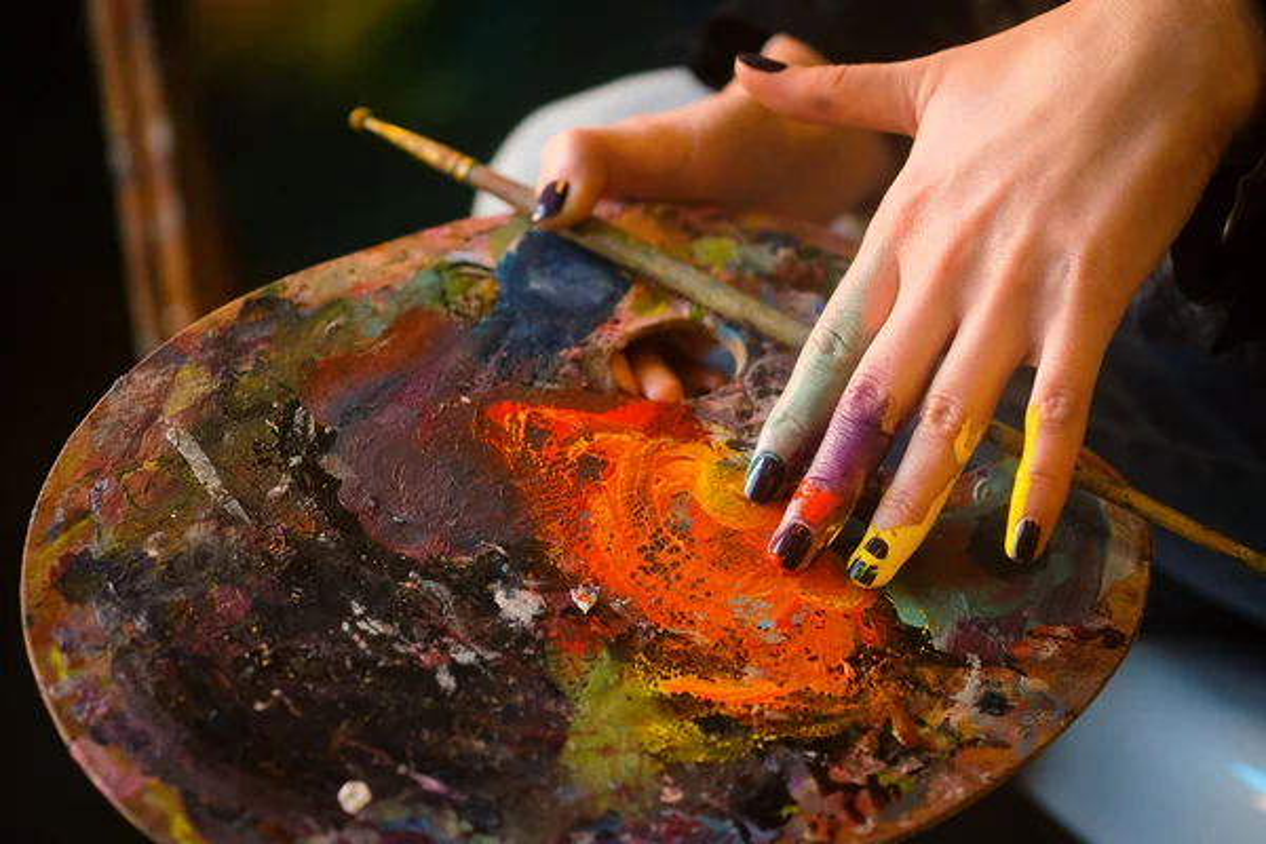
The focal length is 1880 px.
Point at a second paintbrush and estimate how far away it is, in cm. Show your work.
Pixel: (598, 235)
Edges: (353, 112), (804, 340)
Apparent size = sqrt((804 - 353)^2 + (340 - 112)^2) = 505 px
Physical size: about 15.0 cm
Distance from the camera = focal length * physical size / apparent size = 1880 * 15.0 / 505 = 55.8 cm
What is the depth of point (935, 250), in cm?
49.7
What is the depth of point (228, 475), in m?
0.48
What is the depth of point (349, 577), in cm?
46.5
